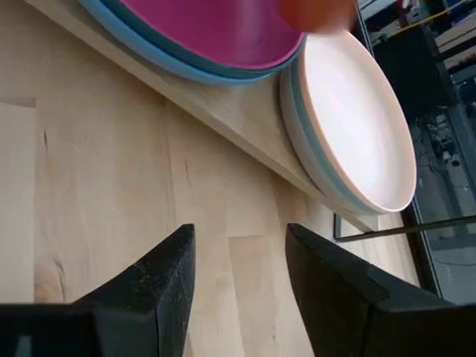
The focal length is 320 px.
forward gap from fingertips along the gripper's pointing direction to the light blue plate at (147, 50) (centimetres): 8.4
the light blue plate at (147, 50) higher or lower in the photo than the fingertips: higher
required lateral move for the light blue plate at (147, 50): left
